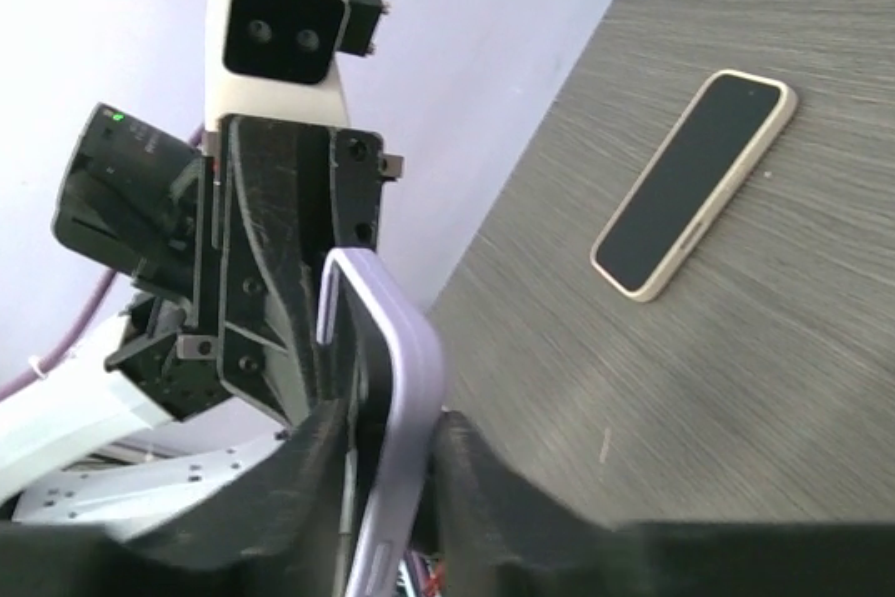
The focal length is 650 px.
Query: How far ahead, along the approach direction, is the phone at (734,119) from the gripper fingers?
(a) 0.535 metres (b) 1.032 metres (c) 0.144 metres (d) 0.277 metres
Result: d
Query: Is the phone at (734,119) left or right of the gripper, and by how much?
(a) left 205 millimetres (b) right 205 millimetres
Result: b
